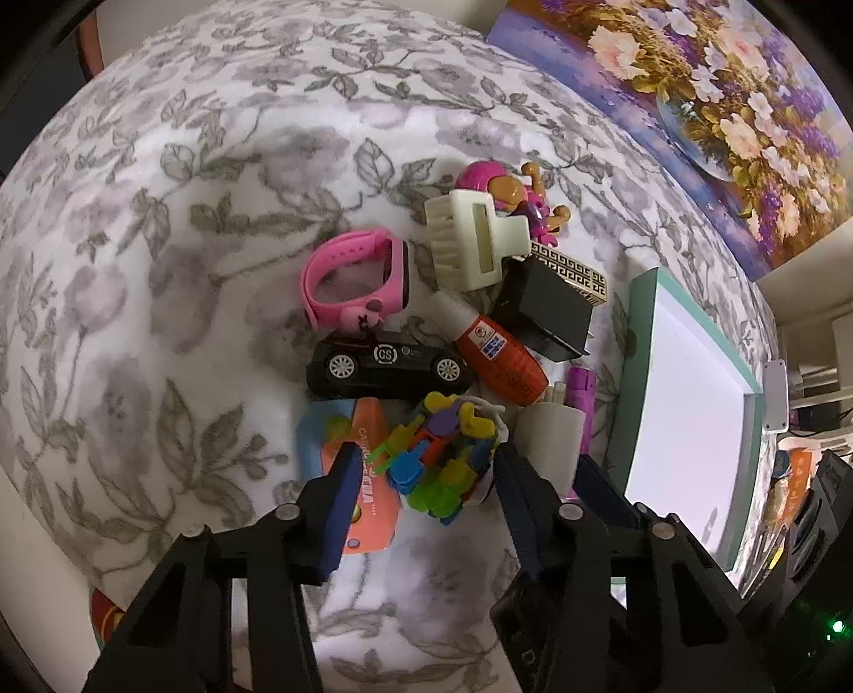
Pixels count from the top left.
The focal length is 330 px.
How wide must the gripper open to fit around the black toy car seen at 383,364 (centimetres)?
Approximately 2.9 cm
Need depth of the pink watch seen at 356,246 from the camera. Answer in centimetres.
Approximately 15.7 cm
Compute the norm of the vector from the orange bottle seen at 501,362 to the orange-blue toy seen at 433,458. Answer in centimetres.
Approximately 6.7 cm
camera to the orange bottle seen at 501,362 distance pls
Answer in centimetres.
Approximately 16.1 cm
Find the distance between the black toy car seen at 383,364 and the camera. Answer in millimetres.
Approximately 132 mm
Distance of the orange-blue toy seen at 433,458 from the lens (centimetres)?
Approximately 11.6 cm
